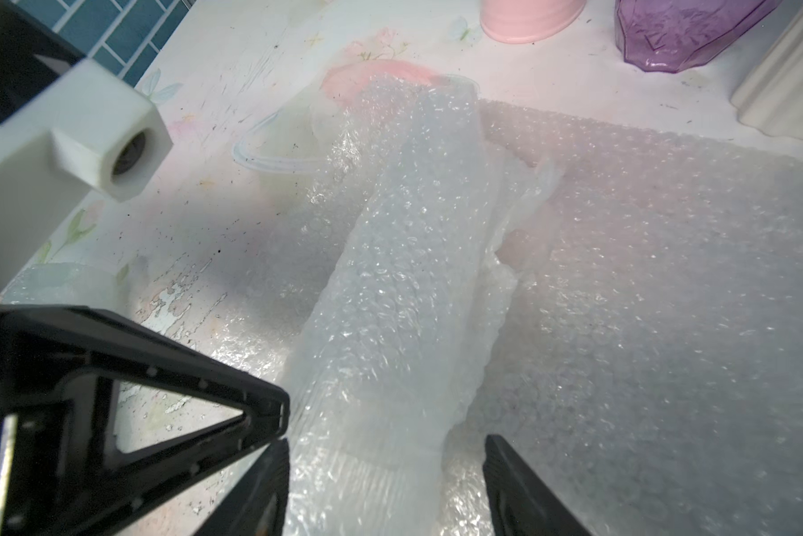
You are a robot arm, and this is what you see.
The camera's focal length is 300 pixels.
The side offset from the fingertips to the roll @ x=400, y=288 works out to ten millimetres to the right.
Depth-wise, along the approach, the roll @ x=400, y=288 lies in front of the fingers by sixty-two millimetres.
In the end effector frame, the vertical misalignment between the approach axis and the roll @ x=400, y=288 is twenty millimetres up.
